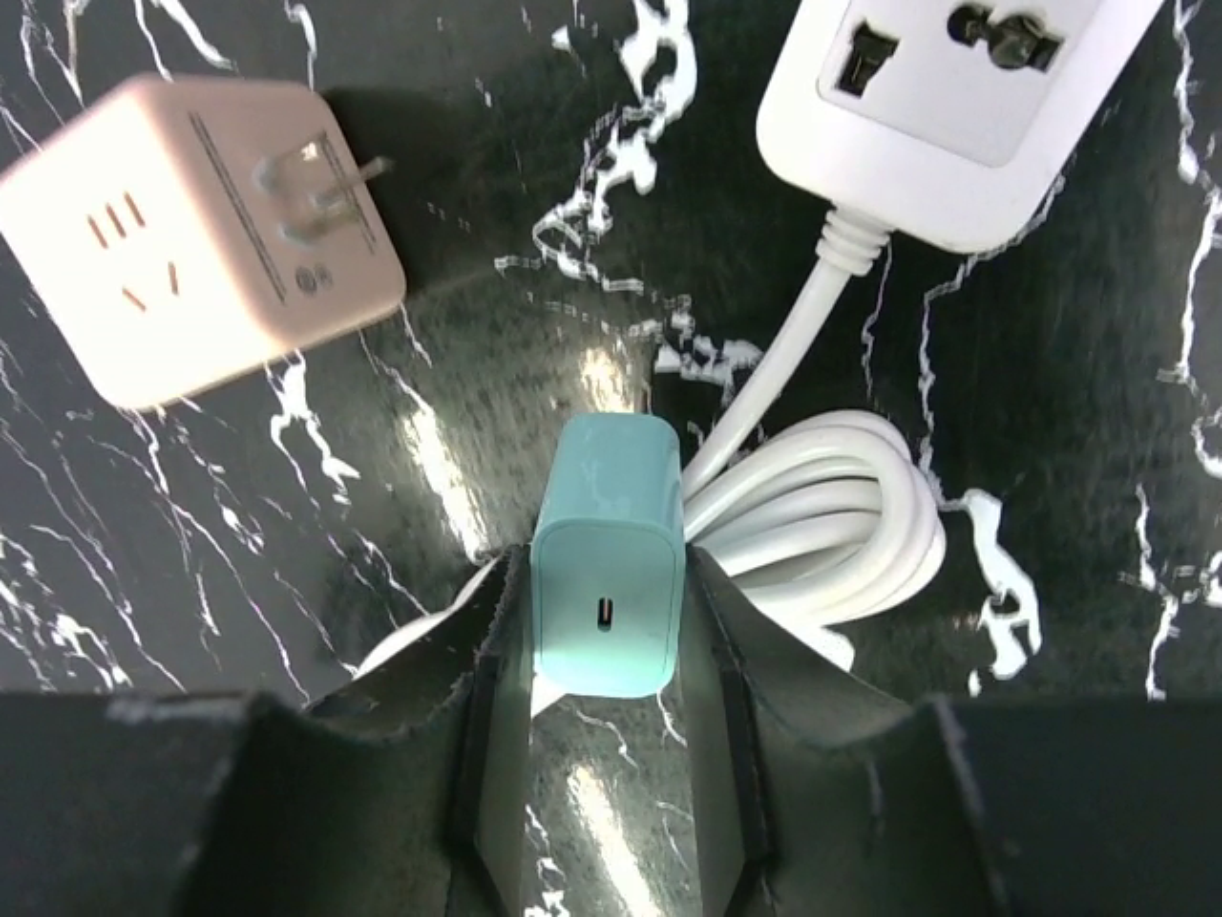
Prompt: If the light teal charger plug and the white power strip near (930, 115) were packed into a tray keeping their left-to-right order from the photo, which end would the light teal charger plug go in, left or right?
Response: left

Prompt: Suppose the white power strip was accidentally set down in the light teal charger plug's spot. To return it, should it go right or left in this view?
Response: right

